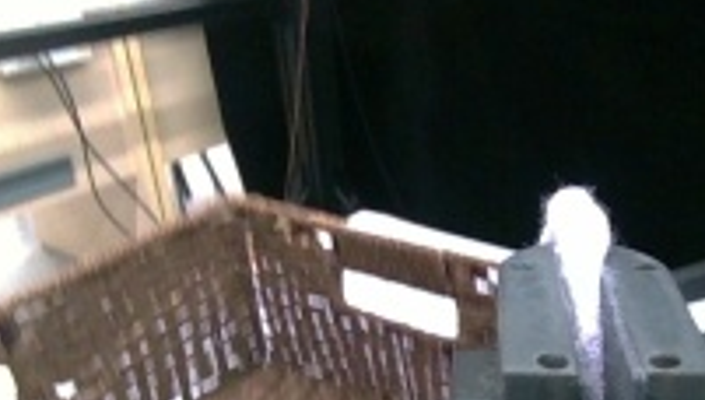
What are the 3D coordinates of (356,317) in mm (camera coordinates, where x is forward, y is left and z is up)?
(445, -3, -68)

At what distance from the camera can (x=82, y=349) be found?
428 mm

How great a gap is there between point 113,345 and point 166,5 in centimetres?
111.9

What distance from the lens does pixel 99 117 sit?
172.3 centimetres

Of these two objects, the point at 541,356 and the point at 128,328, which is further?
the point at 128,328

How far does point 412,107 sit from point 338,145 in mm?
184

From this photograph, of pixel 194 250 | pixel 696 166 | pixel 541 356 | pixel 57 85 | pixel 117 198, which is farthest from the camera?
pixel 117 198

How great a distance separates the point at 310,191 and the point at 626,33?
777mm

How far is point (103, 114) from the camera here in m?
1.73

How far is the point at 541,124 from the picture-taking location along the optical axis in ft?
4.83

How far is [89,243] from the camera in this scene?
2.03 meters

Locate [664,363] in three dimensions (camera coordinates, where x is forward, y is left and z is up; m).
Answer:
(0.075, -0.033, -0.017)

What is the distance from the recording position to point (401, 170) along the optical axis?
180.4 centimetres

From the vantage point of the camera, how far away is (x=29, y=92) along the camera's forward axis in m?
1.61

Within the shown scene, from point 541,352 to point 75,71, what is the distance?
1.70 metres

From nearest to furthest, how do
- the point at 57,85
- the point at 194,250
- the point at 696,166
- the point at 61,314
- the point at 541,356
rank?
the point at 541,356 → the point at 61,314 → the point at 194,250 → the point at 696,166 → the point at 57,85

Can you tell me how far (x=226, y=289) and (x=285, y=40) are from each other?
1205mm

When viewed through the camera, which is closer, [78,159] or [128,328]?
[128,328]

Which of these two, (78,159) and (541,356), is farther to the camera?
(78,159)

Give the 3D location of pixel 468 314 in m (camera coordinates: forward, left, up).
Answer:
(0.387, -0.060, -0.059)

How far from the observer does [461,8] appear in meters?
1.54

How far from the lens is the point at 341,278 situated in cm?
44.6

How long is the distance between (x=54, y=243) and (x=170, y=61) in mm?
716
